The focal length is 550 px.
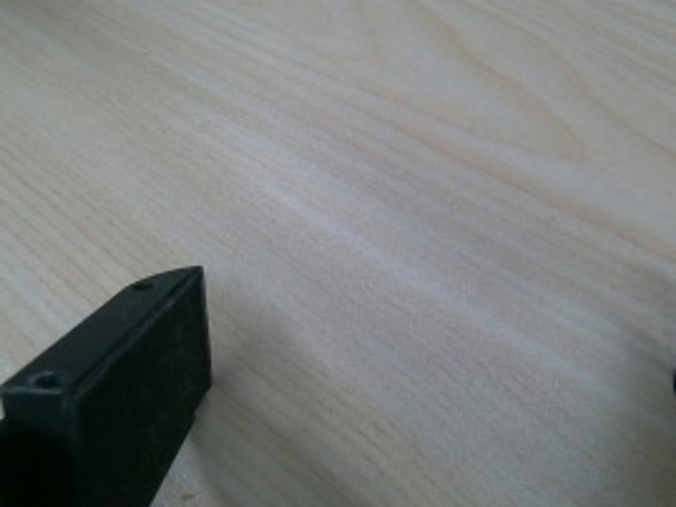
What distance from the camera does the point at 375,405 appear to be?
98 millimetres

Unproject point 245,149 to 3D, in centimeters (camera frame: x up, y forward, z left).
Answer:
(2.4, 12.8, 2.1)

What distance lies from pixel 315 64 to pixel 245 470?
0.097 meters

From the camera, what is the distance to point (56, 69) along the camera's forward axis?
5.71 inches

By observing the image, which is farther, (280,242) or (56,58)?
(56,58)

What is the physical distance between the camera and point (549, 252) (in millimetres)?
109

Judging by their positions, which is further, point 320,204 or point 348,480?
point 320,204

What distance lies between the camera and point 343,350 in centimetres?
10.3

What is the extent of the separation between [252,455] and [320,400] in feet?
0.048

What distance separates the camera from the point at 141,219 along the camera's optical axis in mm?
121

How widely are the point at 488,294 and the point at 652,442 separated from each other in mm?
39

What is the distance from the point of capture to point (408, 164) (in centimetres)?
12.2

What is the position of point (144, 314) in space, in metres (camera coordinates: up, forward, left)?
(-0.008, 0.071, 0.024)

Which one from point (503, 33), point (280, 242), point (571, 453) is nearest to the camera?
point (571, 453)

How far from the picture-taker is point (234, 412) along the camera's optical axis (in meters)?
0.099

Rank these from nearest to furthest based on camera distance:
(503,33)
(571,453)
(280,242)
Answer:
(571,453) → (280,242) → (503,33)

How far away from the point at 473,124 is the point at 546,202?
2.6cm

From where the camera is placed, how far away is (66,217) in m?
0.122

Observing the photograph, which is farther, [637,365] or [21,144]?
[21,144]

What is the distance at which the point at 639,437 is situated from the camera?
0.091 m

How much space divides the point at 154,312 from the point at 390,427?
0.046 metres

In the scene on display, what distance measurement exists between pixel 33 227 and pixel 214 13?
2.88 inches

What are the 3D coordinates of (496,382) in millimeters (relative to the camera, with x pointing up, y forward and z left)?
(-24, 98, -29)
